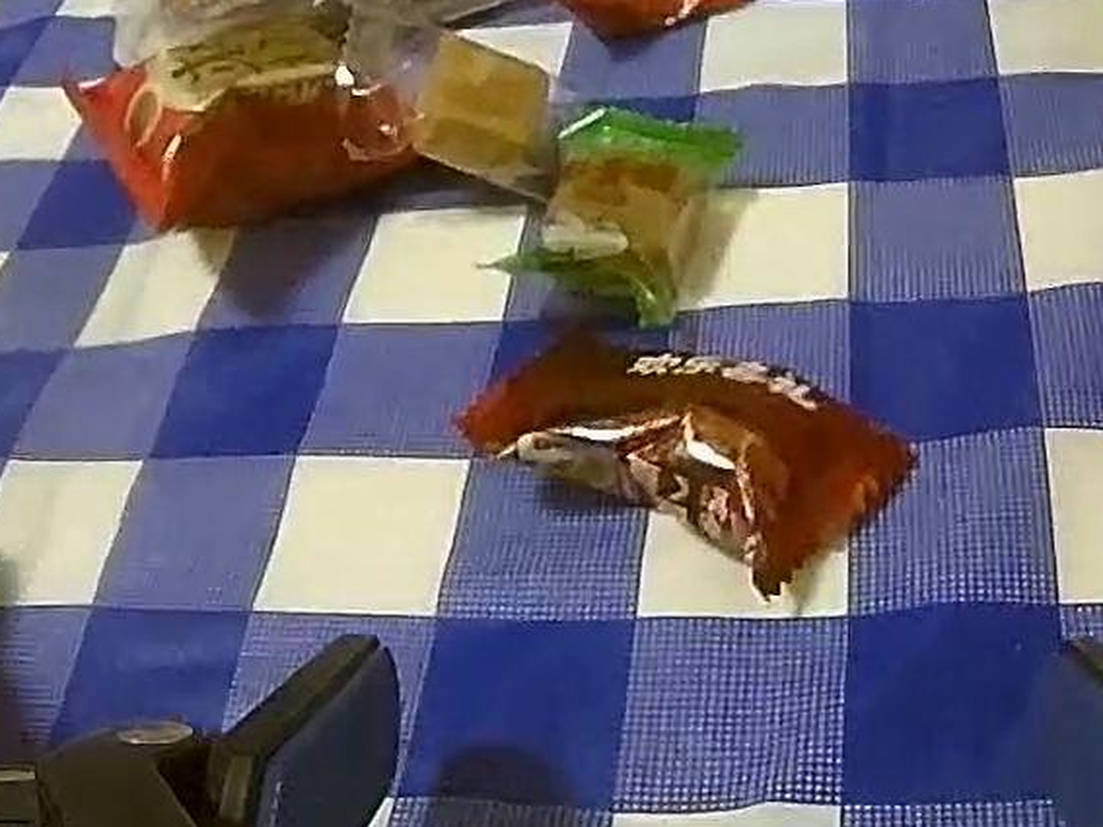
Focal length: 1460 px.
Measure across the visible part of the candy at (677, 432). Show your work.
Physical span ≈ 5.2 cm
Endpoints: (534, 360), (859, 524)
Apparent span = √((859 - 534)² + (524 - 360)²) = 364 px
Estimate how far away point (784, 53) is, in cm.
27.2
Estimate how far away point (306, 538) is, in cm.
20.4
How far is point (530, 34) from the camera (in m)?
0.288
